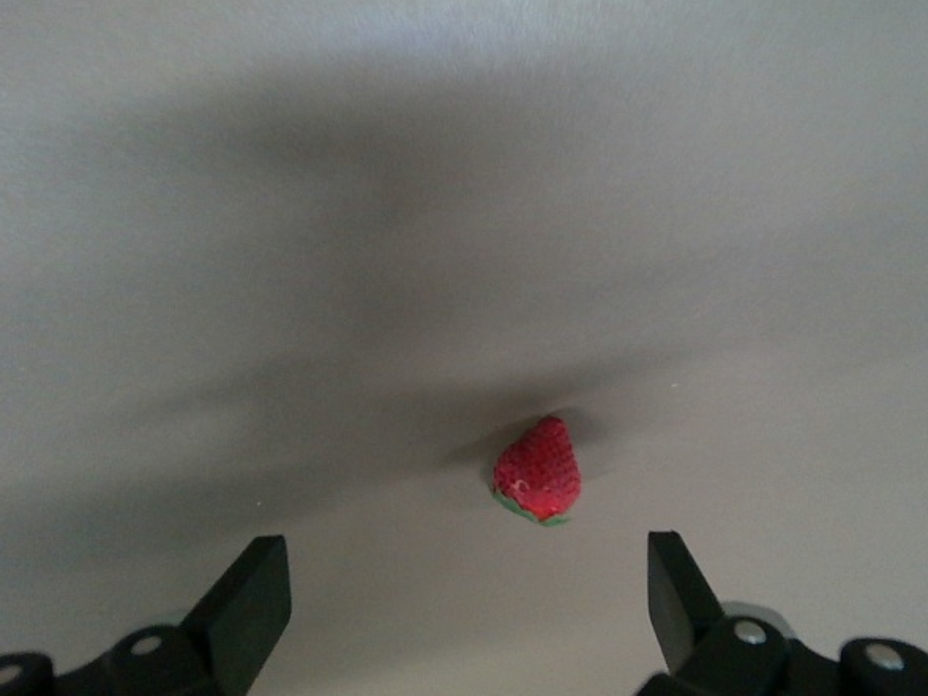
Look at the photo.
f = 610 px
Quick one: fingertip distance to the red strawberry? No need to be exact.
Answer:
5 centimeters
